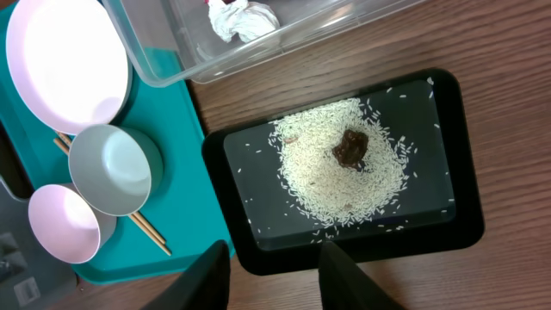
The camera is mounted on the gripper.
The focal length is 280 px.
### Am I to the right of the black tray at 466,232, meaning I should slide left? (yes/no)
No.

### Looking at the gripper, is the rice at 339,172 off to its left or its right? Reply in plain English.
The answer is right.

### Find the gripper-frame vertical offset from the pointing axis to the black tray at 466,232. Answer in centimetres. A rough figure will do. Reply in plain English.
It's 13 cm down in the gripper's frame.

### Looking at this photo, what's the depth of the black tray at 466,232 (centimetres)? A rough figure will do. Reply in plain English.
29 cm from the camera.

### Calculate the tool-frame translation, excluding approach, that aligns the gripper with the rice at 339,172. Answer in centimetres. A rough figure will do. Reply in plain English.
Move the gripper 8 cm right and 9 cm down.

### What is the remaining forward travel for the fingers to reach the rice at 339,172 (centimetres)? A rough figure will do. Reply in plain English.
Around 22 cm to go.

